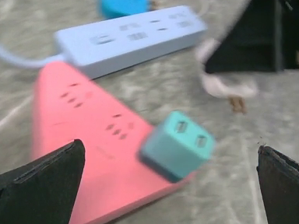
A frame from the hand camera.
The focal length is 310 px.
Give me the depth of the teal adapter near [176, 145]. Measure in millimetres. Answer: Roughly 214 millimeters.
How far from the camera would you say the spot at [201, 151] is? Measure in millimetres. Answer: Roughly 214 millimeters.
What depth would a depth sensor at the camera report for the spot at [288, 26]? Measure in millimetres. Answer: Roughly 220 millimeters.
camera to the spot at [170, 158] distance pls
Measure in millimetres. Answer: Roughly 223 millimeters.
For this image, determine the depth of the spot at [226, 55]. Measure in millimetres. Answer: Roughly 258 millimeters.
